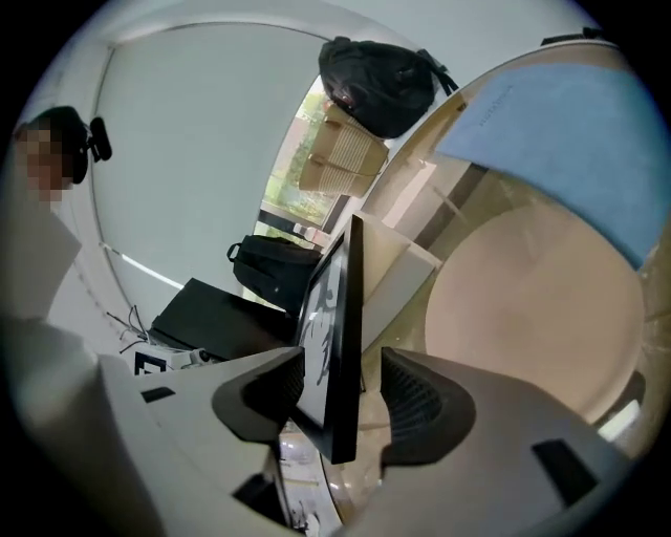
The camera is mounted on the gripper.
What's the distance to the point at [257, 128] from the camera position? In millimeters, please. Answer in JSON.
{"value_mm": 531}
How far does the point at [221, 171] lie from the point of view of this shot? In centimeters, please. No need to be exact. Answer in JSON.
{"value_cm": 62}
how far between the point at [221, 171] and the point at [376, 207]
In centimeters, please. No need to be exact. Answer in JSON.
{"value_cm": 81}
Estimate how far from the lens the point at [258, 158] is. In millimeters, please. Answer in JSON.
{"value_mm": 612}
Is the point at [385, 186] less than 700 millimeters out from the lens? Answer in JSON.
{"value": true}
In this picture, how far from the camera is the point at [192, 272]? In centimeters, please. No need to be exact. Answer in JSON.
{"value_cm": 95}
